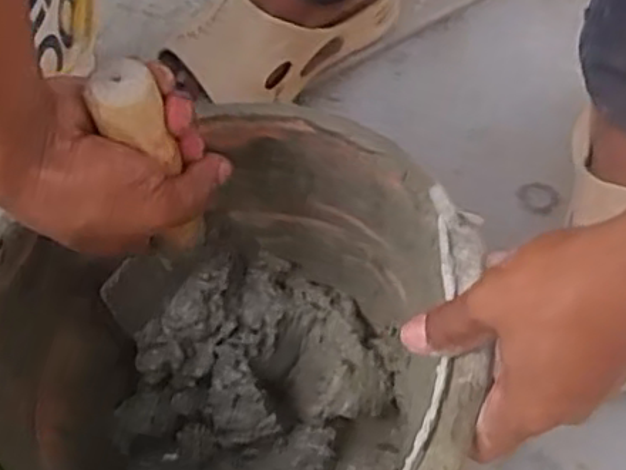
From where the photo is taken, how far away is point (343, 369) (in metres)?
0.509

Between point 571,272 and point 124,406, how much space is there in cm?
32.5

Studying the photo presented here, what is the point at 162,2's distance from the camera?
0.797 metres

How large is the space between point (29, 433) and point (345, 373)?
0.187 meters

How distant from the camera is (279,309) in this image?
541 millimetres

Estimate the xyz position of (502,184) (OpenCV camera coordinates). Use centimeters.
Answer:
(15.6, -4.1, 67.3)

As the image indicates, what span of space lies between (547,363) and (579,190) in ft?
1.026

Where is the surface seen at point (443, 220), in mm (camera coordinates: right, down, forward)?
(65, -7, 408)

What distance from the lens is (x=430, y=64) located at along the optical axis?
0.733m

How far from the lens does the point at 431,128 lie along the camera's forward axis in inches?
27.63

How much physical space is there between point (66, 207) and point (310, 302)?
23.1 cm

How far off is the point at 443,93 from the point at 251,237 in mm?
270

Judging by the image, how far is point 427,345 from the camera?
14.72 inches

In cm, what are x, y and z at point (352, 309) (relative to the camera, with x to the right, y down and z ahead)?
(2.6, 4.9, 53.5)

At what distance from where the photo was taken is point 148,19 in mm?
784

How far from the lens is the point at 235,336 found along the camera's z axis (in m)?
0.532

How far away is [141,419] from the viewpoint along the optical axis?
535mm
